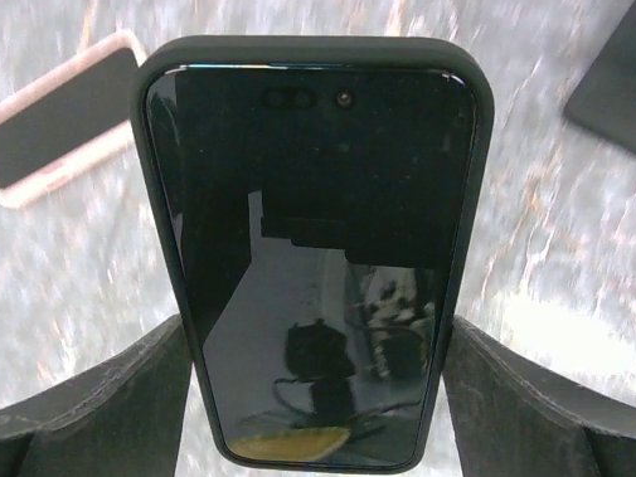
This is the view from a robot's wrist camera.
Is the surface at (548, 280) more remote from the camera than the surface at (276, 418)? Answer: yes
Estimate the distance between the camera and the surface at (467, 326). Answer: approx. 13.2 centimeters
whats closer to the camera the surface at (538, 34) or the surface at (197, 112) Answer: the surface at (197, 112)
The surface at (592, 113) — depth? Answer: approx. 27.0 centimeters
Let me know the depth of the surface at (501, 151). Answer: approx. 28.9 centimeters
